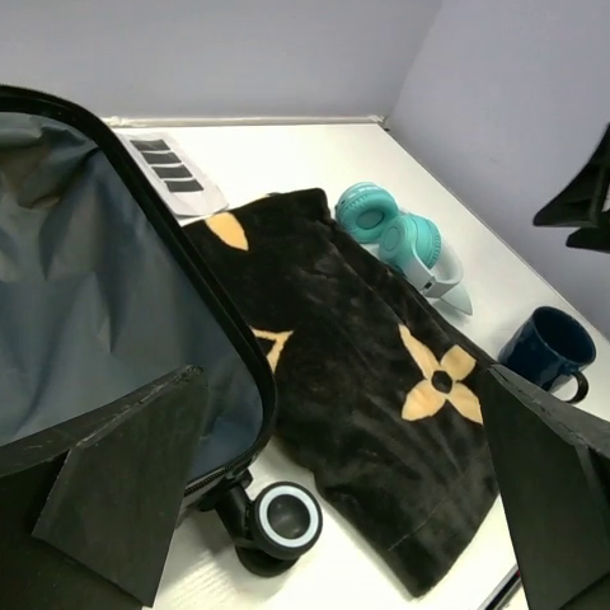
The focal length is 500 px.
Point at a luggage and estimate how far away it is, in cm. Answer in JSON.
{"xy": [112, 407], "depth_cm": 10.4}
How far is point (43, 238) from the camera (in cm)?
46.7
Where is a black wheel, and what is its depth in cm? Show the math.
Location: (264, 566)
Endpoints: (238, 557), (287, 570)
Size in pixels = √((287 − 238)² + (570 − 557)²) = 51 px
Actual size ≈ 3.8 cm
Depth = focal length × actual size ÷ size in pixels = 500 × 3.8 ÷ 51 = 37.3 cm
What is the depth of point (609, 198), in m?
0.483
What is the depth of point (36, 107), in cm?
44.9
